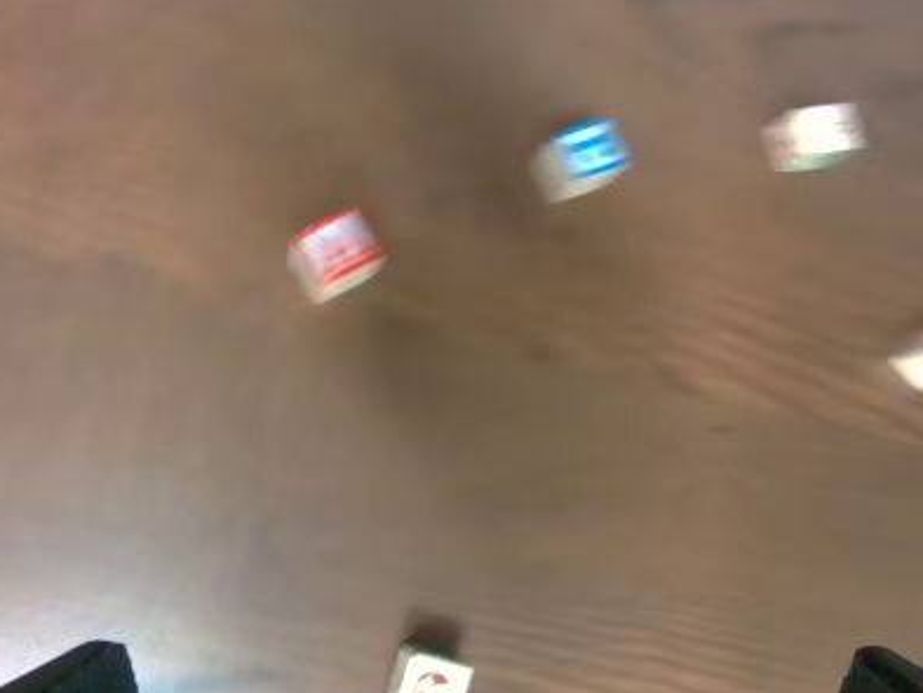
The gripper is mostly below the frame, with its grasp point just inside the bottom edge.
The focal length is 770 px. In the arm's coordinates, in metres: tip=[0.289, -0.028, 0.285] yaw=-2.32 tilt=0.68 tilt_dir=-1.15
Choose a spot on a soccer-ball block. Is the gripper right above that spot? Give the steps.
Soccer-ball block: at (430, 680)
Spot straight below the gripper: (295, 572)
Offset right in the picture ≈ 0.062 m
Offset up in the picture ≈ -0.048 m
Picture right, in the arm's axes = (cos(yaw), sin(yaw)) = (cos(-2.32), sin(-2.32)) = (-0.681, -0.732)
Picture up, in the arm's axes = (-sin(yaw), cos(yaw)) = (0.732, -0.681)
Move = offset right × picture right + offset up × picture up = 0.062 × (-0.681, -0.732) + (-0.048) × (0.732, -0.681) = (-0.077, -0.013) m
New position = tip + move = (0.289, -0.028) + (-0.077, -0.013) = (0.212, -0.041) m
Length of the move = √((-0.077)² + (-0.013)²) = 0.078 m
Lined up (within 0.02 m)? 0.078 ≥ 0.02, so no
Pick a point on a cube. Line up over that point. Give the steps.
Cube: at (337, 257)
Spot straight below the gripper: (295, 572)
Offset right in the picture ≈ 0.010 m
Offset up in the picture ≈ 0.152 m
Picture right, in the arm's axes = (cos(yaw), sin(yaw)) = (cos(-2.32), sin(-2.32)) = (-0.681, -0.732)
Picture up, in the arm's axes = (-sin(yaw), cos(yaw)) = (0.732, -0.681)
Move = offset right × picture right + offset up × picture up = 0.010 × (-0.681, -0.732) + 0.152 × (0.732, -0.681) = (0.104, -0.111) m
New position = tip + move = (0.289, -0.028) + (0.104, -0.111) = (0.393, -0.139) m
Length of the move = √(0.104² + (-0.111)²) = 0.152 m
Already lined up (within 0.02 m)? 0.152 ≥ 0.02, so no
